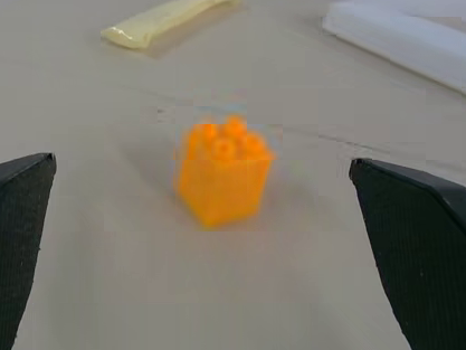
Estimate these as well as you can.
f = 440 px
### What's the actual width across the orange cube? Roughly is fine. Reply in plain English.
Looks like 4 cm.

